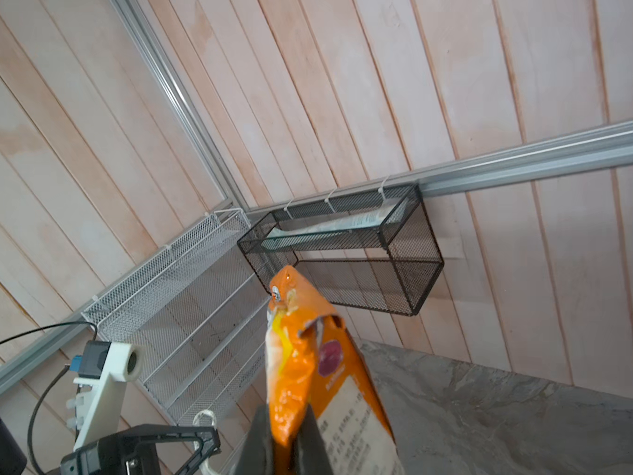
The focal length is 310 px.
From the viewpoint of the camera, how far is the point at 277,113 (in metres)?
0.604

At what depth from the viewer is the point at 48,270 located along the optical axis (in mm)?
519

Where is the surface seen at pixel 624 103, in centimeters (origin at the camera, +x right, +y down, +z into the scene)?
(30.6, -12.5, 35.2)

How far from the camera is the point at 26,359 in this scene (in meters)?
0.476

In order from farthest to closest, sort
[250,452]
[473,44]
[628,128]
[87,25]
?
[87,25]
[473,44]
[628,128]
[250,452]

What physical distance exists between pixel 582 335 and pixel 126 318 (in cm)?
73.5

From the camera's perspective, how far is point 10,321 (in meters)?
0.477

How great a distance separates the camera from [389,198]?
49.0 cm

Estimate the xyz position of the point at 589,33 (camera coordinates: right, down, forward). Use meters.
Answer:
(0.264, -0.185, 0.341)

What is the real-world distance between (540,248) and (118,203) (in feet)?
2.410

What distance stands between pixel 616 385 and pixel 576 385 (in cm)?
4.7

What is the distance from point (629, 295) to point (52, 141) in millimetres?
918

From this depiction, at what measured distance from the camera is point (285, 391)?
78 mm

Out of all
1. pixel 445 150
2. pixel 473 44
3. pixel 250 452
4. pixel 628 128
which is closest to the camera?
pixel 250 452

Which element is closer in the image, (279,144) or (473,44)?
(473,44)

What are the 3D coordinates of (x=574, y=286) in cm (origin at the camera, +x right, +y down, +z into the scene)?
(35.4, 6.4, 47.3)

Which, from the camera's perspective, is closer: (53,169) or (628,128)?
(628,128)

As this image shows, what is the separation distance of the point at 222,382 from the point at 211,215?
0.347 m

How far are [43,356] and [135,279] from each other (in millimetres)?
186

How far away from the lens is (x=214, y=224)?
27.35 inches

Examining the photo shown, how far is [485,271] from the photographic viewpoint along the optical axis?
53.7cm

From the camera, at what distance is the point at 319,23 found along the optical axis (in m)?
0.473

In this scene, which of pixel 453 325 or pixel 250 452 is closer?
pixel 250 452
